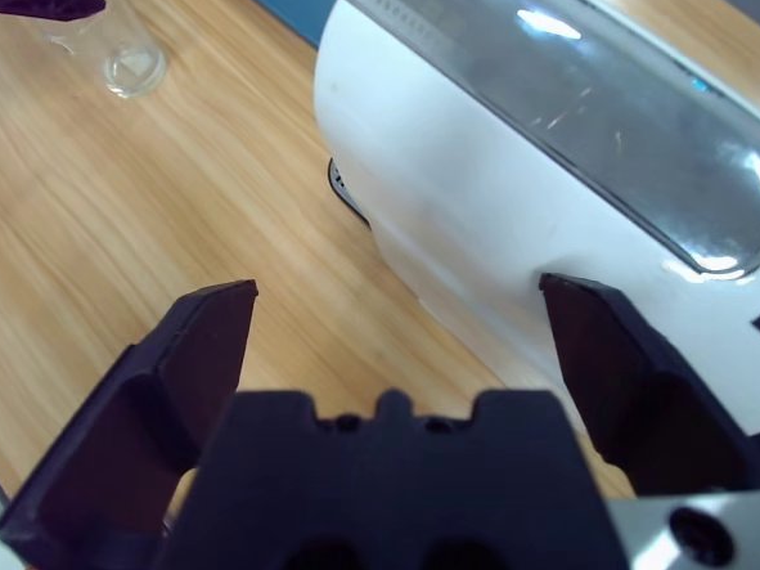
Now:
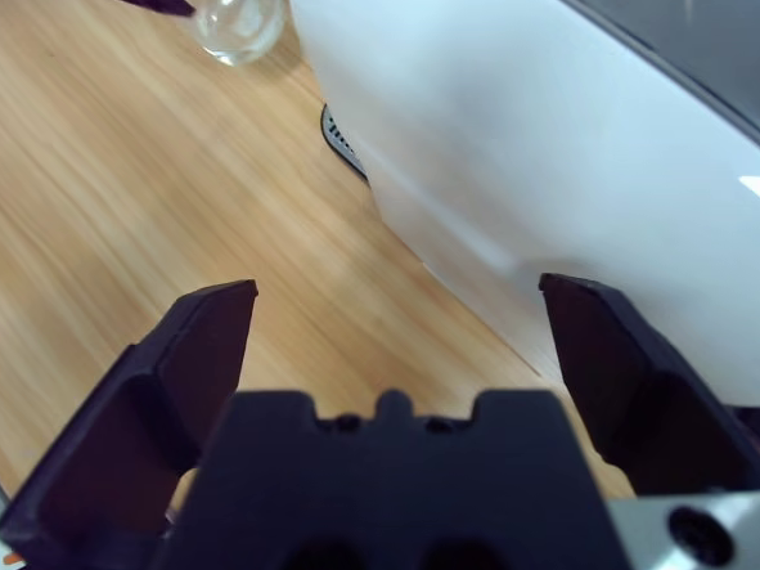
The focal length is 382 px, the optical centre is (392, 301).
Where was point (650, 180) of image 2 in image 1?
[599, 268]
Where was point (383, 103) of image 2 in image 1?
[394, 187]
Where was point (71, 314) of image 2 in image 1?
[87, 342]
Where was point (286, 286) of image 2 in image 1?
[292, 319]
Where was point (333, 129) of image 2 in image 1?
[339, 179]
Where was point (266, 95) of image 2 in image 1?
[279, 145]
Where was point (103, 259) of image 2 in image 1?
[120, 290]
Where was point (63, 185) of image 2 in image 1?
[84, 221]
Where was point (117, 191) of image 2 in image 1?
[136, 227]
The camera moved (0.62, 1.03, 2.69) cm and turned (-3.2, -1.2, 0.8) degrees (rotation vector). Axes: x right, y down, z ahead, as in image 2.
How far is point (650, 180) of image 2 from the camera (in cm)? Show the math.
Same point in image 1: (599, 268)
Lens distortion: small
Corrected for the turn = (599, 268) rotated by (3.2, 1.2, -0.8) degrees = (610, 243)
Parallax in y = 243 − 180 = 63 px
Pixels from centre = 243 − 301 = -58 px
Depth = (focal length × move down − pixels from centre × move ahead) ÷ parallax = (382 × 1.03 − (-58) × 2.69) ÷ 63 = (393.46 − (-156.02)) ÷ 63 = 549.48 ÷ 63 = 8.7 cm
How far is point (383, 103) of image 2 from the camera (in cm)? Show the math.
Same point in image 1: (394, 187)
Lens distortion: small
Corrected for the turn = (394, 187) rotated by (3.2, 1.2, -0.8) degrees = (400, 163)
Parallax in y = 163 − 103 = 60 px
Pixels from centre = 163 − 301 = -138 px
Depth = (focal length × move down − pixels from centre × move ahead) ÷ parallax = (382 × 1.03 − (-138) × 2.69) ÷ 60 = (393.46 − (-371.22)) ÷ 60 = 764.68 ÷ 60 = 12.7 cm
